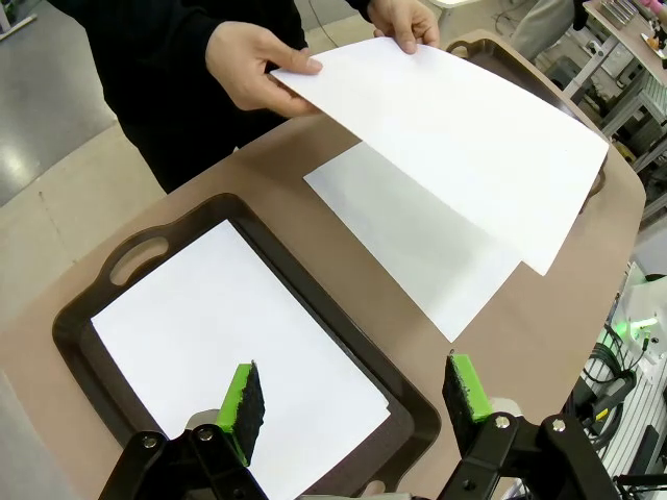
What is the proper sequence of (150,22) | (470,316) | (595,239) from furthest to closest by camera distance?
(595,239) > (470,316) > (150,22)

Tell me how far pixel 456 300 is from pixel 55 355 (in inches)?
20.36

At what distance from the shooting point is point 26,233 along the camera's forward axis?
1182mm

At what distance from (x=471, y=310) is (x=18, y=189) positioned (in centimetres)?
183.3

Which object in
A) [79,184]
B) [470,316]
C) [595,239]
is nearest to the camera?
[470,316]

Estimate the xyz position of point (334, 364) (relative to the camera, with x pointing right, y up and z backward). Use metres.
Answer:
(-0.007, -0.110, -0.422)

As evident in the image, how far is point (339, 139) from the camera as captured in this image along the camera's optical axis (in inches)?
21.21

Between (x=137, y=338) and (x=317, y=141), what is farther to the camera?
(x=317, y=141)

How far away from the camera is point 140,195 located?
4.436 ft

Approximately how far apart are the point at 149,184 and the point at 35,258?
0.581 meters

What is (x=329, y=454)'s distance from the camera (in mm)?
384

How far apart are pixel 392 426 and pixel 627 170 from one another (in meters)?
0.846

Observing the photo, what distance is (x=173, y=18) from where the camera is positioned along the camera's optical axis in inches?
11.94

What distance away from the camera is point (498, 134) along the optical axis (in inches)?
11.95

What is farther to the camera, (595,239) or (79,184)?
(79,184)

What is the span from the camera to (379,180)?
526mm

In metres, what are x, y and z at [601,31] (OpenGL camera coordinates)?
(2.905, 2.621, -2.821)

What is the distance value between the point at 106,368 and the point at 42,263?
1.235 meters

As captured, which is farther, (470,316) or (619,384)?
(619,384)

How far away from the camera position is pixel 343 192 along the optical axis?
50.7 cm

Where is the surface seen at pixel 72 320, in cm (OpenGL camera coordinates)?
(-31.1, -6.1, -35.7)

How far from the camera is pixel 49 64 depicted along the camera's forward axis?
1454mm

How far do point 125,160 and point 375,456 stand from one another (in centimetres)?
152.9
